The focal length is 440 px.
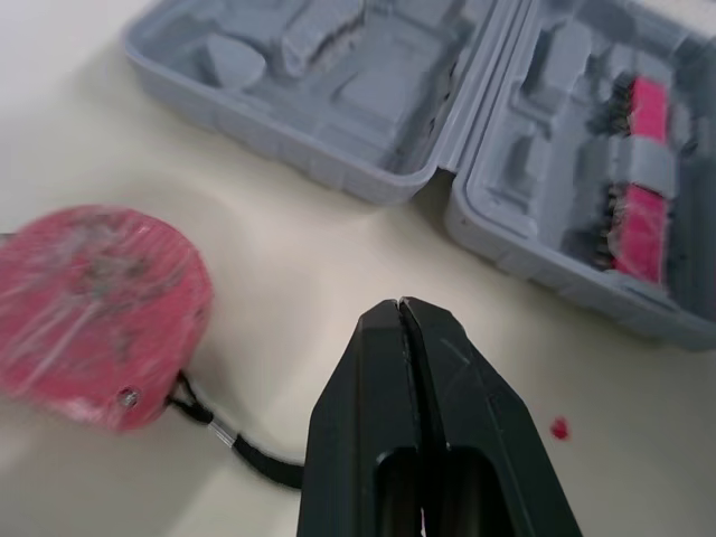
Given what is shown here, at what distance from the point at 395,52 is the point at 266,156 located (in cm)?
9.4

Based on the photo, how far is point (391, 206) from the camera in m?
0.17

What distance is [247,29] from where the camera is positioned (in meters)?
0.20

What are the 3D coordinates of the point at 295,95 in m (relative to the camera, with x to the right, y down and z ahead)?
(-0.029, -0.074, 0.188)

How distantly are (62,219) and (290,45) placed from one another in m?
0.12

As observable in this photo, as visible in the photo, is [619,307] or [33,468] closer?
[33,468]

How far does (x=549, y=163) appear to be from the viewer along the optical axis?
0.630 feet

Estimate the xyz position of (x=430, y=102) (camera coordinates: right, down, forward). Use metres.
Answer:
(0.030, -0.075, 0.198)

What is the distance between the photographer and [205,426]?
12.5 cm

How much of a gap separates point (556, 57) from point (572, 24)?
0.117 ft

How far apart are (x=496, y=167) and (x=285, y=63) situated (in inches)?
4.02

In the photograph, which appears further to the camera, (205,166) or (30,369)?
(205,166)

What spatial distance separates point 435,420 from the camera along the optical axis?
0.06 m

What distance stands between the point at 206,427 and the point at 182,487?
0.02 metres

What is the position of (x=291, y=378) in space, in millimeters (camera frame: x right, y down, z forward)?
(-22, 34, 136)

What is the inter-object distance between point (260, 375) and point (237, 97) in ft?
0.36

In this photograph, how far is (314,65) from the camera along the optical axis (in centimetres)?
19.8

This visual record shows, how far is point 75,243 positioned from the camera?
0.415 feet

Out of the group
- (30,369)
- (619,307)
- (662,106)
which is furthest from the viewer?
(662,106)

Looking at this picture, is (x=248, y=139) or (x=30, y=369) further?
(x=248, y=139)

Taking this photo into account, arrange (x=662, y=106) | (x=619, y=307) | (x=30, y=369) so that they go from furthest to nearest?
(x=662, y=106) → (x=619, y=307) → (x=30, y=369)

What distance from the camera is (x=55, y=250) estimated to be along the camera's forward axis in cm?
12.3

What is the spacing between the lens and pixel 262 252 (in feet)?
0.51
